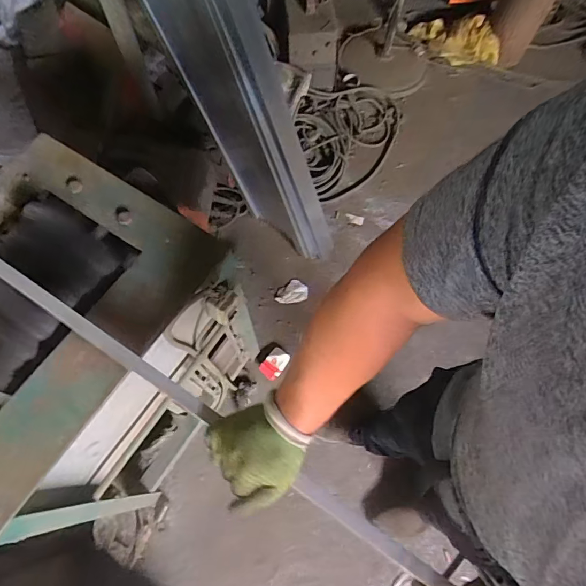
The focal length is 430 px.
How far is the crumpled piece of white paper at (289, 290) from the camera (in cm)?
159.0
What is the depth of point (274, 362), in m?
1.469
